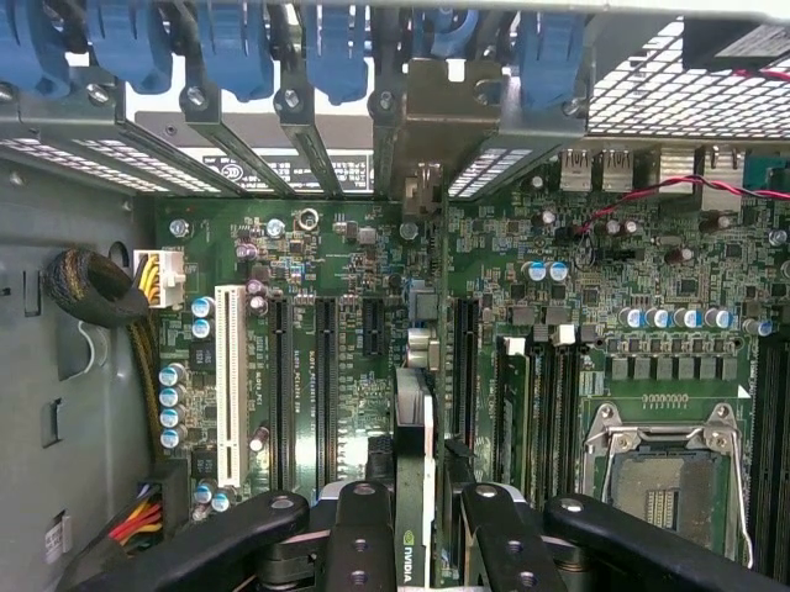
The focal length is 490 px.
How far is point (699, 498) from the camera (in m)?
0.227
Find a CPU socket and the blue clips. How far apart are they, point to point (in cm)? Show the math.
CPU socket: at (661, 475), depth ≈ 22.5 cm
Blue clips: at (335, 49), depth ≈ 9.1 cm
Offset in the image plane ≈ 18.7 cm
Depth offset = 22.5 - 9.1 = 13.4 cm
Straight-line distance = √(offset in the image plane² + depth offset²) = √(18.7² + 13.4²) = 23.0 cm
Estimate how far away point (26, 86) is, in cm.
9.6
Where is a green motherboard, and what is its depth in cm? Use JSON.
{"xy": [335, 247], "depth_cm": 21.4}
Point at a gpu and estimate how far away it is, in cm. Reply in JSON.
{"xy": [414, 426], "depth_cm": 13.1}
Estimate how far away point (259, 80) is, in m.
0.096
